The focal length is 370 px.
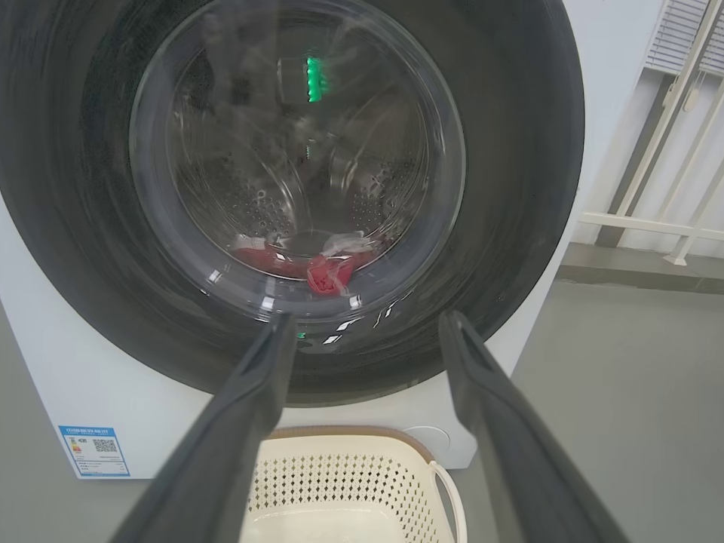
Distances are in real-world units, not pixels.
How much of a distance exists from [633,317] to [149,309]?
1.479m

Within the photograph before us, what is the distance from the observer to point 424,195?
1.358ft

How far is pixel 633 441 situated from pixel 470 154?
2.575 ft

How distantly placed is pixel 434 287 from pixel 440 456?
337mm

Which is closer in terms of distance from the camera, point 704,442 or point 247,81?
point 247,81

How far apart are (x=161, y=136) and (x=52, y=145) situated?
0.088 m

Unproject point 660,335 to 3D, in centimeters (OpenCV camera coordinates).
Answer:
(98.6, 21.3, 116.1)

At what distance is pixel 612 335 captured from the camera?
1.139 m

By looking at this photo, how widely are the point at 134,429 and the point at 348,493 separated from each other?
322mm

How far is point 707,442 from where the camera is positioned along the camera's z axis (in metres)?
0.763

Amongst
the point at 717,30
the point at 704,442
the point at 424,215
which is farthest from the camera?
the point at 717,30

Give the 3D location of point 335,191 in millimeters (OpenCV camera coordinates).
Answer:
(-30, -94, 444)

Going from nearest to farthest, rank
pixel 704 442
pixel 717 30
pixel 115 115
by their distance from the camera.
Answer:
pixel 115 115 < pixel 704 442 < pixel 717 30

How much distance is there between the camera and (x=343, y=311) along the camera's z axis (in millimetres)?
448

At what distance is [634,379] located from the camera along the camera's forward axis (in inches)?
37.16

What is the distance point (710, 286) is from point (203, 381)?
79.02 inches

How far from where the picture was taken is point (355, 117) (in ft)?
1.279

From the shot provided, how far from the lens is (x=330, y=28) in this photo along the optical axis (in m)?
0.328

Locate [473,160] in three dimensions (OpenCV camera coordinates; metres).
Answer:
(0.104, -0.103, 0.345)

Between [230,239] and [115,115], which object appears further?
[230,239]

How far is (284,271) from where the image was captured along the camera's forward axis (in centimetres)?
48.2

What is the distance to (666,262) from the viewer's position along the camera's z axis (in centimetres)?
157.8
